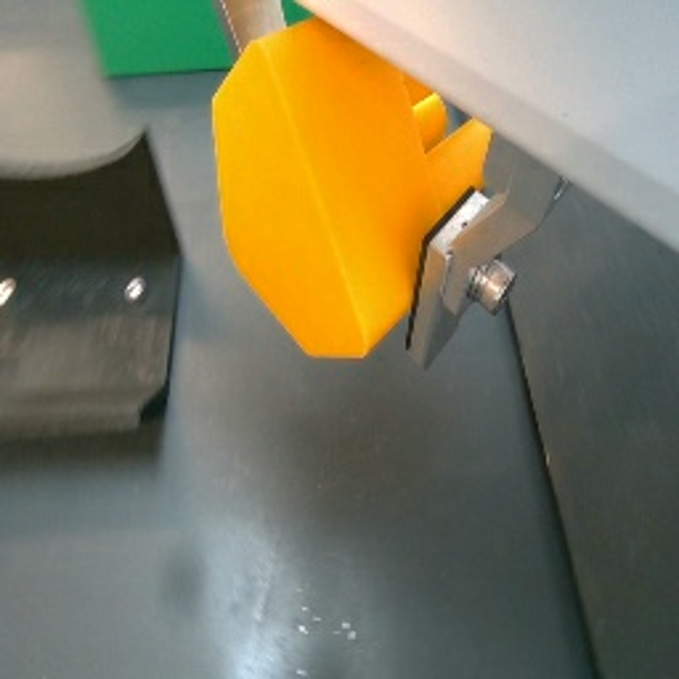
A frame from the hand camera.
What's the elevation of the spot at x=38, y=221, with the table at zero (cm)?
3.2 centimetres.
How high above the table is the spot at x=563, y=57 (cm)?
18.0 centimetres.
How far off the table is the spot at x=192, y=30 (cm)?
2.6 centimetres.
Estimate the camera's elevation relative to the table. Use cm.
21.4 centimetres.
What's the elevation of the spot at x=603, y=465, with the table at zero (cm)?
2.7 centimetres.
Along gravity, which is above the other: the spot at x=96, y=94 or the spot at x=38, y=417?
The spot at x=38, y=417.
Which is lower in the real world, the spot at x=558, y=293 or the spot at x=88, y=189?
The spot at x=558, y=293.
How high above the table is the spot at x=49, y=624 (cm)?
0.0 centimetres.
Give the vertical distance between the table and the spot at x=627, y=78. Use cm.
18.1 centimetres.
